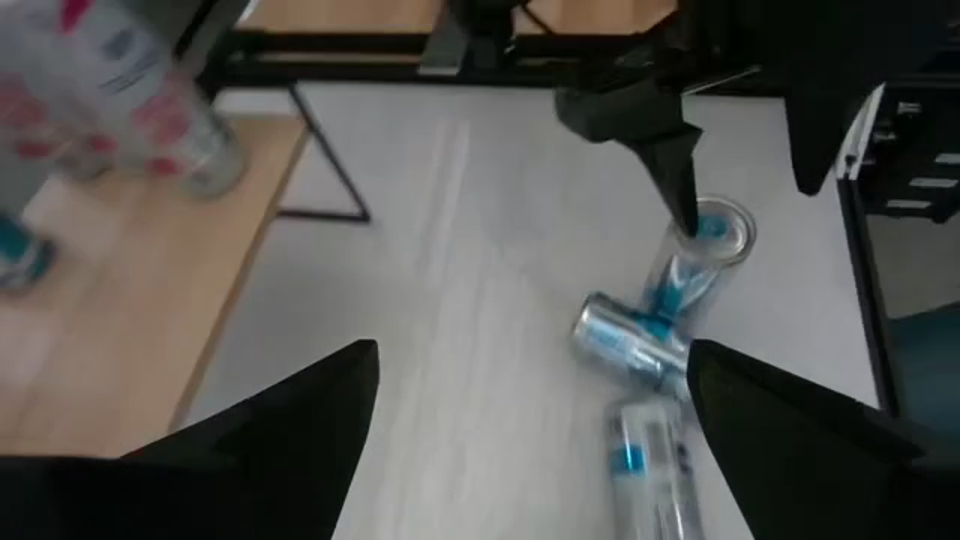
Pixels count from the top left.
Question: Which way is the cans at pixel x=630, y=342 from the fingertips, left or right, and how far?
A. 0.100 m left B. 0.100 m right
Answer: B

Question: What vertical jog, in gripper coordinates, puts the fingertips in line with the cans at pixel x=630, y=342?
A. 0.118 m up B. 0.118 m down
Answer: B

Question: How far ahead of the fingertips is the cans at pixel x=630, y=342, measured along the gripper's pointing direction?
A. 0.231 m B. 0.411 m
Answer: A

